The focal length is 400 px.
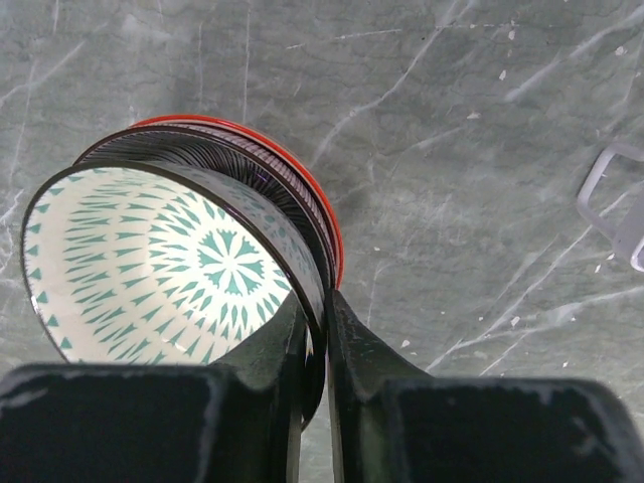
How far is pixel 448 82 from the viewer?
0.179 meters

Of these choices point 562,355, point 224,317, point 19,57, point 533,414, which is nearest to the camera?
point 533,414

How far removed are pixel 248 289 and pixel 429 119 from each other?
0.116 m

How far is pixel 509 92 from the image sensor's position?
0.177 meters

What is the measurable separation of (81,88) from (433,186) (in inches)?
7.43

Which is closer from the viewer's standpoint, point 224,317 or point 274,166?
point 274,166

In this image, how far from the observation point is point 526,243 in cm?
21.1

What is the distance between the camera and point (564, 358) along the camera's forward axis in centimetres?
24.4

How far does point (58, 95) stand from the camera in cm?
20.5

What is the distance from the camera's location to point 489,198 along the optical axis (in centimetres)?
20.2

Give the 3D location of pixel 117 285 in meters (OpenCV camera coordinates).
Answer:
(-0.082, 0.017, 0.157)

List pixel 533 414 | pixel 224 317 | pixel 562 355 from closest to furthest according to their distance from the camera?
1. pixel 533 414
2. pixel 224 317
3. pixel 562 355

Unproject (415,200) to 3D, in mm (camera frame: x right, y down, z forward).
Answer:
(50, -23, 208)

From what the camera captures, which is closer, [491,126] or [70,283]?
[70,283]

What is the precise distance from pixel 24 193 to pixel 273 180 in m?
0.198

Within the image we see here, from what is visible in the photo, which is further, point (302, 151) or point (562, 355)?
point (562, 355)

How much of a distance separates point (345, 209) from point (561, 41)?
12.2cm

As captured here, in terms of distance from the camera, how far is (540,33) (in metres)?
0.165

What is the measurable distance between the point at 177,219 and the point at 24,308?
8.37 inches

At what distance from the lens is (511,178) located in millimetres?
196

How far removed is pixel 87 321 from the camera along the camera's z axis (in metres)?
0.152

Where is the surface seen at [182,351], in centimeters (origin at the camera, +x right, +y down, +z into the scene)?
(-5.7, 4.4, 16.2)

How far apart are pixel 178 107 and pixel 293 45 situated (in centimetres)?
6.7
